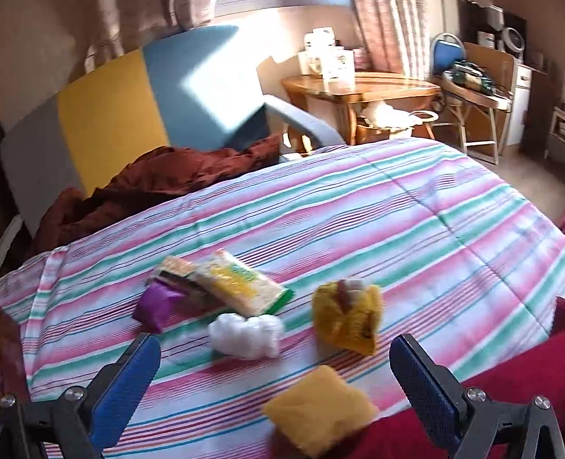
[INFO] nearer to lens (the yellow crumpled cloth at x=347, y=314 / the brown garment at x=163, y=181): The yellow crumpled cloth
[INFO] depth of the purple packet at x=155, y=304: 28 centimeters
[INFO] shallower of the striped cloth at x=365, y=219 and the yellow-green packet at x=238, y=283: The yellow-green packet
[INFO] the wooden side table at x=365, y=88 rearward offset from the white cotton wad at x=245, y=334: 66 centimeters
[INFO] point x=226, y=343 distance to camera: 23 centimeters
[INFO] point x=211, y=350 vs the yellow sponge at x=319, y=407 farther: Point x=211, y=350
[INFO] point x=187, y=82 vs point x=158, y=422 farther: Point x=187, y=82
